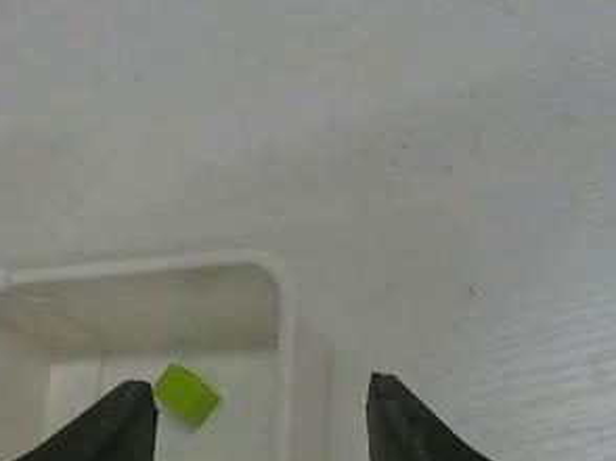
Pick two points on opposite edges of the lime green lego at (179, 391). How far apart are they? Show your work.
Actual size: about 2.1 cm
Edges: (161, 378), (210, 414)
Apparent size = sqrt((210 - 161)^2 + (414 - 378)^2) = 61 px
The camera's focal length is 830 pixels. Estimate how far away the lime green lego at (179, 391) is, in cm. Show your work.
Depth = focal length * actual size / apparent size = 830 * 2.1 / 61 = 28.6 cm
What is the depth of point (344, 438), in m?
0.269
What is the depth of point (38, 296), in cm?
26.9
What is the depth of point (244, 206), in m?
0.311
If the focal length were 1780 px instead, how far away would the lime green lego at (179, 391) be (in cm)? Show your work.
Depth = focal length * actual size / apparent size = 1780 * 2.1 / 61 = 61.3 cm
